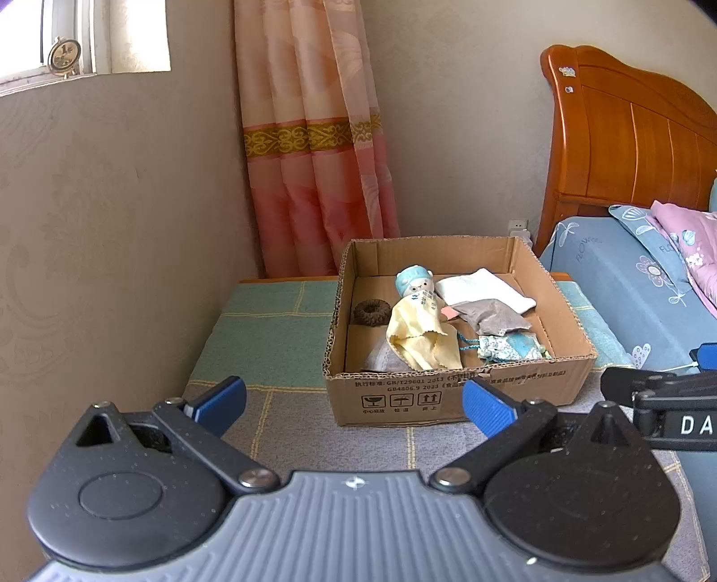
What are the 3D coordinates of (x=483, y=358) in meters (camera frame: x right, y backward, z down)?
(0.139, -0.337, 0.062)

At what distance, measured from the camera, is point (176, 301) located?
1.274 ft

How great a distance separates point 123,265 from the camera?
0.930 ft

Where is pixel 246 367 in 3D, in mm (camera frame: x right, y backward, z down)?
(-129, -381, 79)

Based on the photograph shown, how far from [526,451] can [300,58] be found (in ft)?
2.36

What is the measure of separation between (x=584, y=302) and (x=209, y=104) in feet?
2.31

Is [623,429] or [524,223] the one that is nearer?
[623,429]

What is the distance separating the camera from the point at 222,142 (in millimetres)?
543

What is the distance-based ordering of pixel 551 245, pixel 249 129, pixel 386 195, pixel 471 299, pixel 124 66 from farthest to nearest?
pixel 551 245
pixel 386 195
pixel 249 129
pixel 471 299
pixel 124 66

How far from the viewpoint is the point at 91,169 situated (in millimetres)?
221

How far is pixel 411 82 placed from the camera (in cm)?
89.8

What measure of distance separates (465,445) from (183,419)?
0.27 m

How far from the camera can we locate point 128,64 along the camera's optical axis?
242mm

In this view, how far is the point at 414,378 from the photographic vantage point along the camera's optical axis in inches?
10.25

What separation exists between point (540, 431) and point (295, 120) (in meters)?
0.69

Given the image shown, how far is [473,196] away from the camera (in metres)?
1.13

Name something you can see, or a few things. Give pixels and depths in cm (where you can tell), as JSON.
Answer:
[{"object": "curtain", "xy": [314, 143], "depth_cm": 63.8}, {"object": "blue cap", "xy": [415, 282]}, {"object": "brown ring", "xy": [372, 311]}, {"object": "white folded cloth", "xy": [486, 289], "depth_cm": 42.7}, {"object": "blue patterned pouch", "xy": [511, 347], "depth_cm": 32.1}, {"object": "yellow cloth", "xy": [421, 331], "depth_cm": 31.9}]
